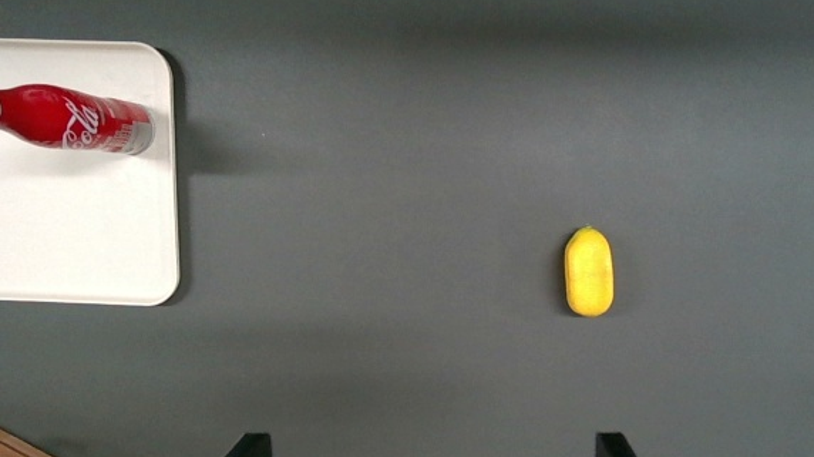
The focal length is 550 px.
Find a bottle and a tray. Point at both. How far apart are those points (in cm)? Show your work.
Bottle: pixel (49, 116), depth ≈ 43.3 cm
Tray: pixel (90, 215), depth ≈ 56.8 cm
Difference in the image plane ≈ 9.1 cm
Depth difference = 56.8 − 43.3 = 13.5 cm
Distance = √(difference in the image plane² + depth difference²) = √(9.1² + 13.5²) = 16.3 cm
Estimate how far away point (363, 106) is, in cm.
54.7
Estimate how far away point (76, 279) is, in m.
0.577
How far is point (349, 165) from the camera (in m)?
0.555
